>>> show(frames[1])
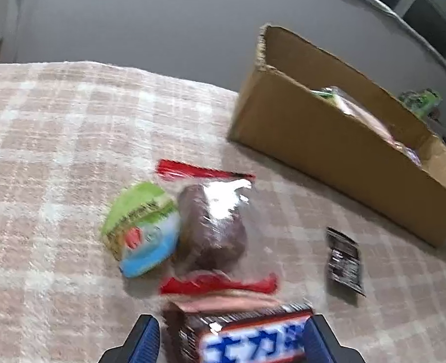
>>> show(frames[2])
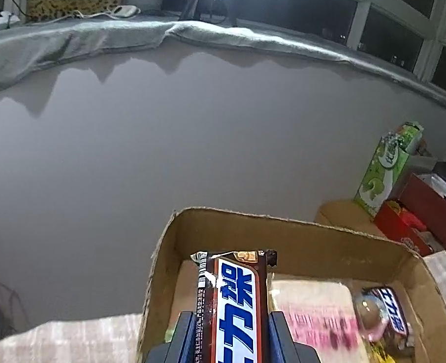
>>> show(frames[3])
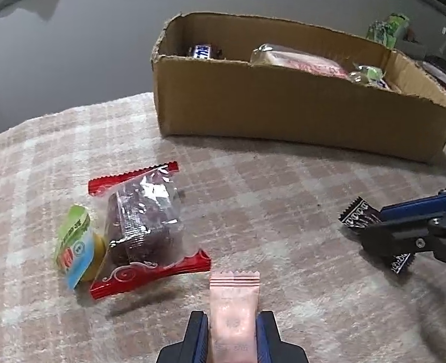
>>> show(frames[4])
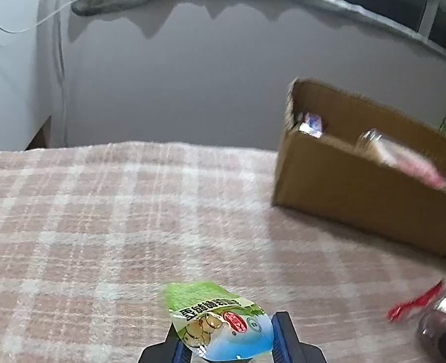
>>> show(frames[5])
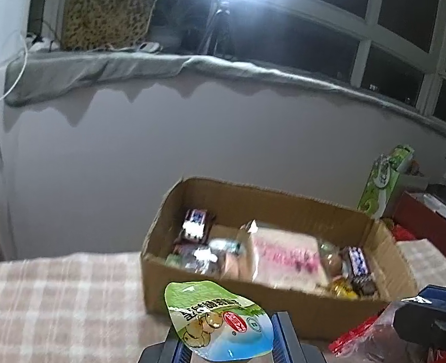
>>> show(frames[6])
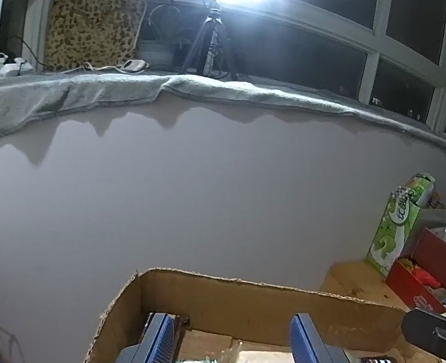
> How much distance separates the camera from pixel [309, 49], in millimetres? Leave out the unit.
1353
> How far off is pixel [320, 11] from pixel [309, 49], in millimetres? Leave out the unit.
220
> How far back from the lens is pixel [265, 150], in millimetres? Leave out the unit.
623
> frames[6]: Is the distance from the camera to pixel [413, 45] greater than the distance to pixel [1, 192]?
yes
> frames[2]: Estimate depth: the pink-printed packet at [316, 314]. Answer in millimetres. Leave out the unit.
216
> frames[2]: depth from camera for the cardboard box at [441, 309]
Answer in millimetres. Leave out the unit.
212
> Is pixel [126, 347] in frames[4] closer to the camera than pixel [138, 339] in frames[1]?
no
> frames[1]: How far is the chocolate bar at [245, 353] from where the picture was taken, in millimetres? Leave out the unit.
103
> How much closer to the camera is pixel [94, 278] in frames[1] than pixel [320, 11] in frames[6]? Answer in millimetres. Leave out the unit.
1153
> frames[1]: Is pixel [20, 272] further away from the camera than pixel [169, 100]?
no
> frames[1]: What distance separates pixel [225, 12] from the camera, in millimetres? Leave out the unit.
598
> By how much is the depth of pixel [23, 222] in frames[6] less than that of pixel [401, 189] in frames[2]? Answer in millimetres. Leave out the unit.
296
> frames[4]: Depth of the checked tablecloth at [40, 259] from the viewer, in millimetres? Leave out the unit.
158
